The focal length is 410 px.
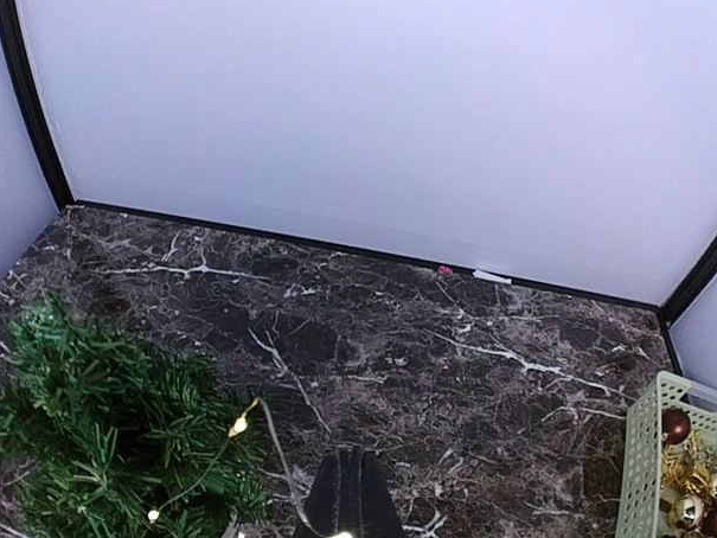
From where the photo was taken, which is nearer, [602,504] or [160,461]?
[160,461]

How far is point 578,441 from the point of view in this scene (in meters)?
0.421

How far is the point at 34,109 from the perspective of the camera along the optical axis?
522 mm

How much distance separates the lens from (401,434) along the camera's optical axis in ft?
1.382

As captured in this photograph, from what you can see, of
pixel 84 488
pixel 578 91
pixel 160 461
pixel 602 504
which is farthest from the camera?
pixel 578 91

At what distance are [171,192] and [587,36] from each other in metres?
0.657

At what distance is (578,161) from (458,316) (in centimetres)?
27.1

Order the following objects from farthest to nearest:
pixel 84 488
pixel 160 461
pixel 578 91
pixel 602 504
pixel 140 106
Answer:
pixel 140 106 → pixel 578 91 → pixel 602 504 → pixel 160 461 → pixel 84 488

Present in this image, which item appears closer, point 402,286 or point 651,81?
point 651,81

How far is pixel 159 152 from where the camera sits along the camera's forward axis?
1.899 ft

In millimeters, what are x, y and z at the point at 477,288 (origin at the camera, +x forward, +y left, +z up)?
(585, -176, -29)

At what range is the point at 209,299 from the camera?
525mm

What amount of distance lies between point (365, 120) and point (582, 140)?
28.7cm

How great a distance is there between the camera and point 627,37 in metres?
0.350

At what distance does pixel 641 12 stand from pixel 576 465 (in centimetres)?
53.6

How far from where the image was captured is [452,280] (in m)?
0.592

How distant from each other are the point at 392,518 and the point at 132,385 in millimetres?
157

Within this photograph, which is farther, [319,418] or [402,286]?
[402,286]

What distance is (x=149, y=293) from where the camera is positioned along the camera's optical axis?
1.705 feet

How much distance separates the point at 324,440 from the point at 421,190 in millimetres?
352

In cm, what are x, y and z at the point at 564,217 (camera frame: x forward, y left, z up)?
(54.3, -30.4, 7.5)

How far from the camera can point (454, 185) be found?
1.786ft

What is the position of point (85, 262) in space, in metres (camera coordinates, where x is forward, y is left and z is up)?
(0.544, 0.431, 0.009)
